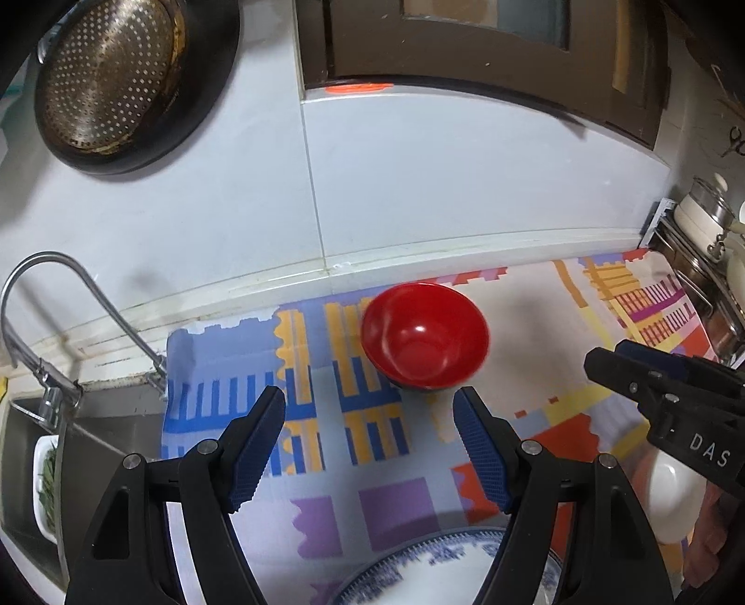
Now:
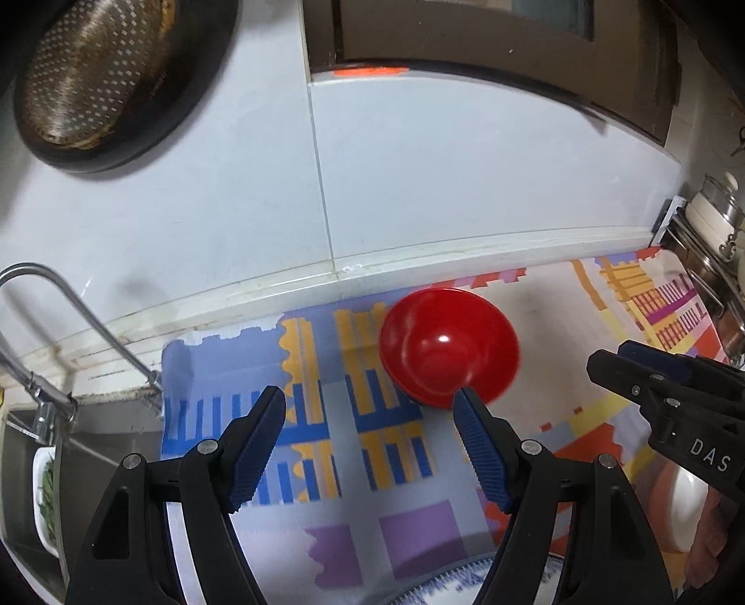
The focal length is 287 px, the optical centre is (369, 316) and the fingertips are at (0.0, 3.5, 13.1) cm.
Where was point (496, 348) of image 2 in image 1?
[468, 337]
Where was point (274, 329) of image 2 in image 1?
[269, 319]
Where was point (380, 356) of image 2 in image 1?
[362, 344]
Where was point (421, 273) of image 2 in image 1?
[406, 271]
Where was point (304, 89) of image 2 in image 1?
[297, 105]
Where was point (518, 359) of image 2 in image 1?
[488, 348]
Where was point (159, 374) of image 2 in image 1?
[164, 359]
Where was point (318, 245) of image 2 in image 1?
[310, 244]
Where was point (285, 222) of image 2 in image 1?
[281, 223]
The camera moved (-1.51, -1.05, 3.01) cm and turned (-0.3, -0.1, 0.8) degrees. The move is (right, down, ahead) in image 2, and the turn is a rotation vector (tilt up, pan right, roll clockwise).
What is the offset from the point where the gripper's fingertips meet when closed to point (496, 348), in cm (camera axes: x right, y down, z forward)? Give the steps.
In image 1: (468, 337)
Lens distortion: too large to triangulate
Estimated depth ~ 24.2 cm
Right of the camera ~ 11.6 cm
Down from the camera ~ 2.9 cm
From the fingertips = (right, down, depth) - fingertips = (11.6, 2.9, 24.2) - (0.0, 3.5, 13.1) = (11.6, -0.6, 11.1) cm
Would closing now pinch that exact spot? no
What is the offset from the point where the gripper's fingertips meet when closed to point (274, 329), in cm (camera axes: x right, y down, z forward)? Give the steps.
In image 1: (269, 319)
Lens distortion: small
Corrected for the turn = (269, 319) rotated by (0.3, 0.1, -0.8) degrees = (270, 319)
Shift in y = 319 - 329 = -10 px
Pixels from centre = 319 - 316 = 3 px
Depth = (focal length * move down - pixels from centre * move ahead) / shift = (287 * (-1.05) - 3 * 3.01) / (-10) = (-301.35 - 9.03) / (-10) = -310.38 / (-10) = 31.0 cm
Right of the camera ~ -10.7 cm
Down from the camera ~ 1.4 cm
From the fingertips = (right, down, depth) - fingertips = (-10.7, 1.4, 31.0) - (0.0, 3.5, 13.1) = (-10.7, -2.1, 17.9) cm
Would closing now pinch that exact spot? no
